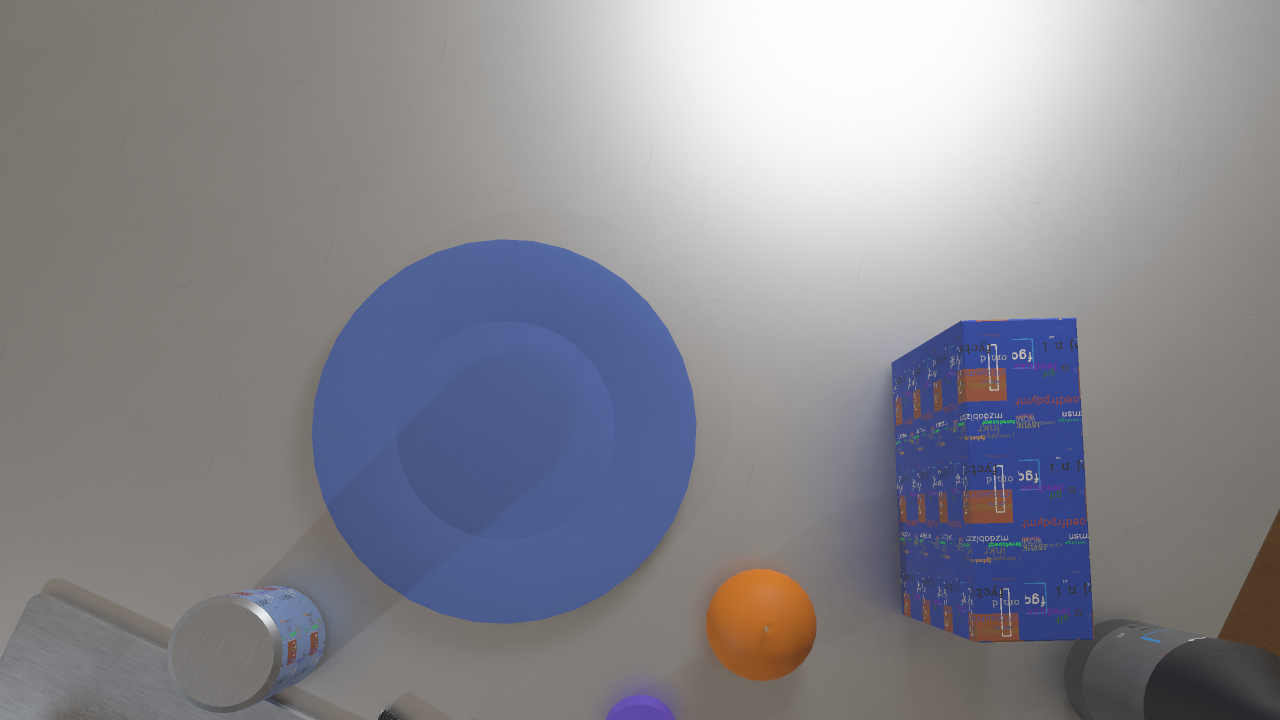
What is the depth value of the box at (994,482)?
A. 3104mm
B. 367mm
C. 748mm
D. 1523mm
C. 748mm

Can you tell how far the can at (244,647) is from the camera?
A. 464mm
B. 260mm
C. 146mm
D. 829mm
D. 829mm

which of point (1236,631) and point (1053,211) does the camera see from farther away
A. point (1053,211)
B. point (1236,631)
B. point (1236,631)

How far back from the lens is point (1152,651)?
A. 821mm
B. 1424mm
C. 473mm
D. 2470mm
A. 821mm

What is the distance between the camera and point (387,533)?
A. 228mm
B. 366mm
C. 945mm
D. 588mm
C. 945mm

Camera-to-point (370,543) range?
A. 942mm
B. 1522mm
A. 942mm

